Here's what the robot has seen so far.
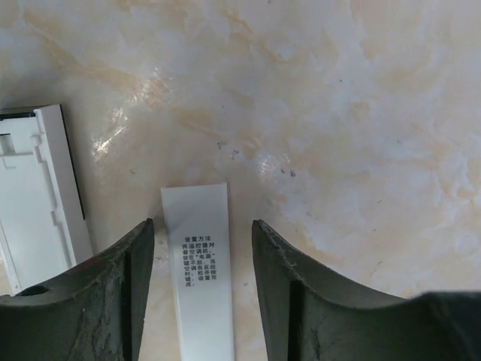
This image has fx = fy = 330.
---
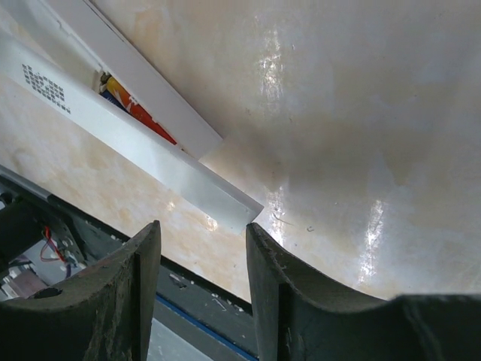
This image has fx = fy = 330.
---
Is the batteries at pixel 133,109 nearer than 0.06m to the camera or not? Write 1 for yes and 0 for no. 0
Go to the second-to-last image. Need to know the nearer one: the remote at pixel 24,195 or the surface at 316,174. The remote at pixel 24,195 is closer.
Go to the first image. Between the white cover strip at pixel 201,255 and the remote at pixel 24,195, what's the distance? The distance is about 0.081m.
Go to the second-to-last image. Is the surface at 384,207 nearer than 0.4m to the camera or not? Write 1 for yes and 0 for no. 1
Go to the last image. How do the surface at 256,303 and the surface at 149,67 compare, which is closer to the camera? That would be the surface at 256,303.
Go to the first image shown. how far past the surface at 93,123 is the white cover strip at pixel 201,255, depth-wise The white cover strip at pixel 201,255 sits 0.026m further back.
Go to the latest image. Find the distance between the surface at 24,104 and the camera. Close to 0.262m.
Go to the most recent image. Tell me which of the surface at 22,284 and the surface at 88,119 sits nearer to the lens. The surface at 88,119.
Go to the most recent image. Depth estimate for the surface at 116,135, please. That's 0.140m.
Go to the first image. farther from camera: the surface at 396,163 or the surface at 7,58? The surface at 396,163 lies farther out.
